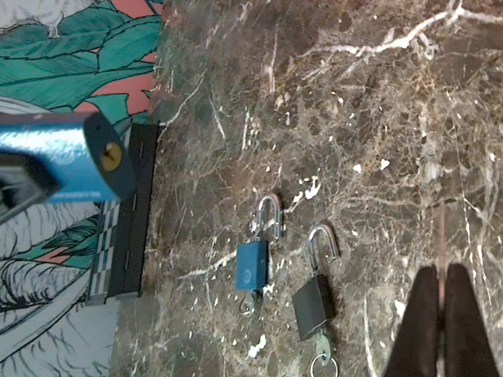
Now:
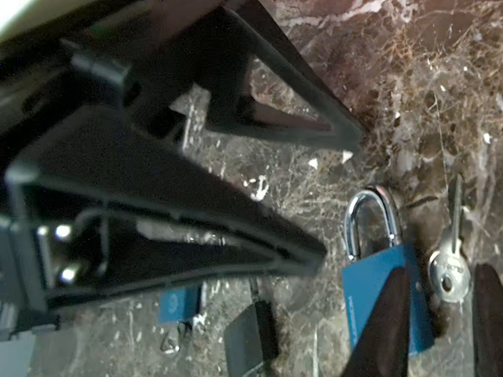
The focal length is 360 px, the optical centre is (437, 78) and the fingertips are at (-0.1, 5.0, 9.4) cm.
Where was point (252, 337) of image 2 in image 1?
[315, 301]
